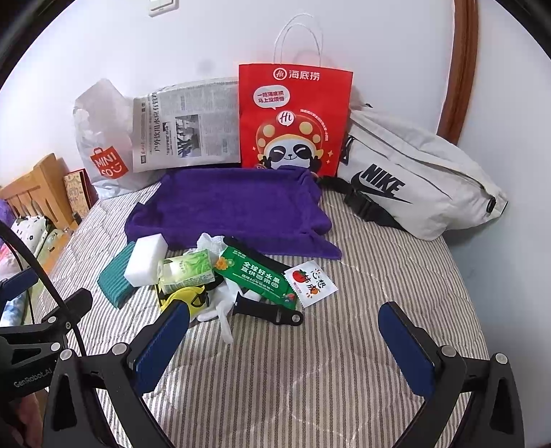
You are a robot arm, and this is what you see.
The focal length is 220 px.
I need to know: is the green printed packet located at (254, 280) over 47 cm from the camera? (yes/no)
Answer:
no
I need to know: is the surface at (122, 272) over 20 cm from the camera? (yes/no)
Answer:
yes
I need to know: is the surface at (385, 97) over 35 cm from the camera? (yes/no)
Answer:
yes
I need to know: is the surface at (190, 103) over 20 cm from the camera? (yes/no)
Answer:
yes
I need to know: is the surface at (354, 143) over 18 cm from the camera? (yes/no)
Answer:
yes
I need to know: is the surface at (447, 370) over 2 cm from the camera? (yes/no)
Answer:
yes
